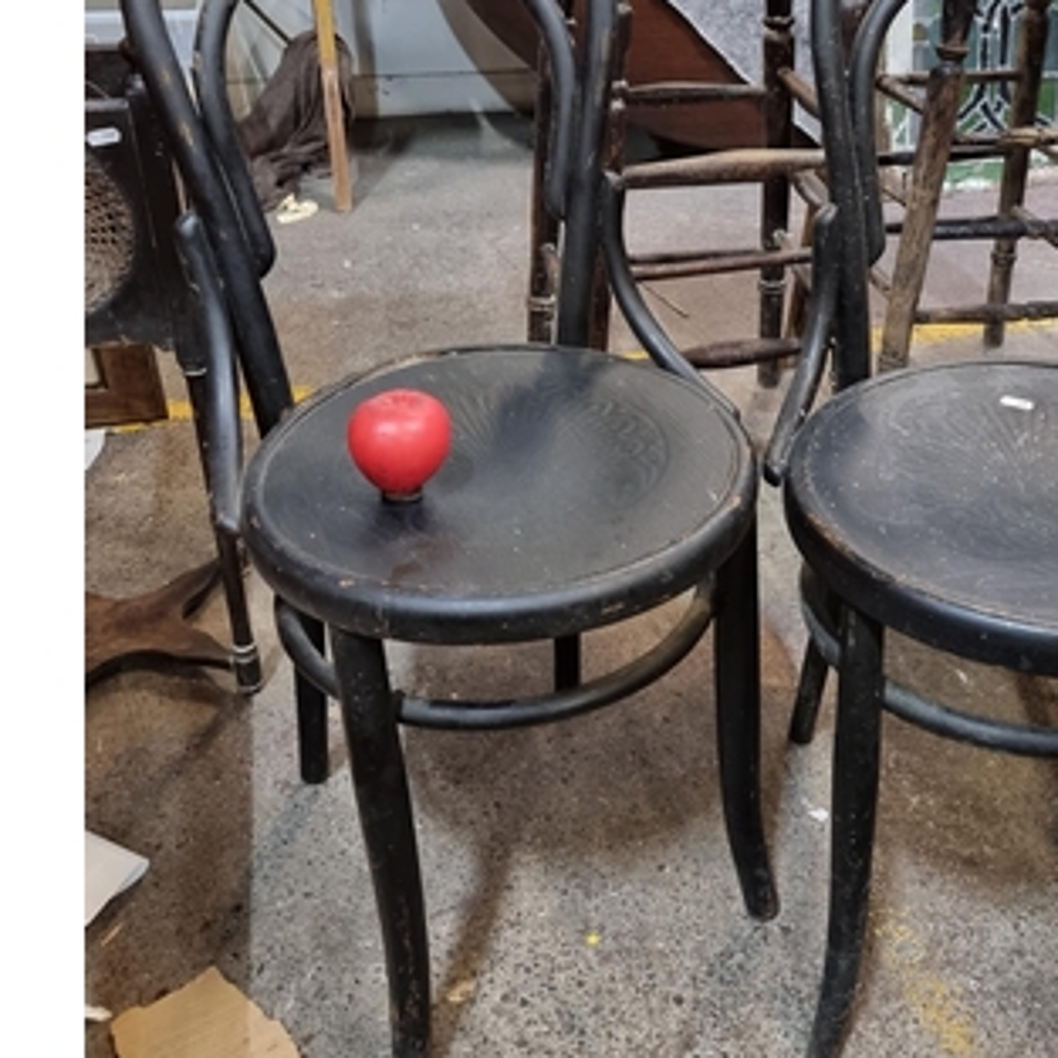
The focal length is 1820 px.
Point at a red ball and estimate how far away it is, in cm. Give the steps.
Pixel: (400, 441)
Edges: (387, 495), (410, 390)
Size in pixels = √((410 − 387)² + (495 − 390)²) = 107 px
Actual size ≈ 7.6 cm
Distance from the camera = focal length × actual size ÷ size in pixels = 1820 × 7.6 ÷ 107 = 129.3 cm
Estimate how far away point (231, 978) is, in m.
1.53
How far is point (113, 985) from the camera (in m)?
1.53
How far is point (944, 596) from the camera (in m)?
1.24
